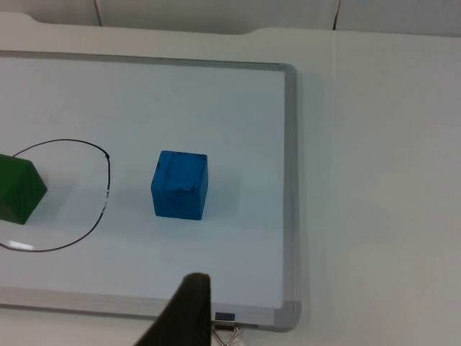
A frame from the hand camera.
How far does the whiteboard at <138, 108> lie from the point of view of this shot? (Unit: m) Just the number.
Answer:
0.577
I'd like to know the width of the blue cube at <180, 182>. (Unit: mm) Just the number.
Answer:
57
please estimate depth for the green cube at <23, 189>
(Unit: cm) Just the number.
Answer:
44.0
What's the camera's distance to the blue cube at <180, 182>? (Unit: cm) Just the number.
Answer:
42.9
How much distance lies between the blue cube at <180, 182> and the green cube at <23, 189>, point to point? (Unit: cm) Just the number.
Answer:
15.7
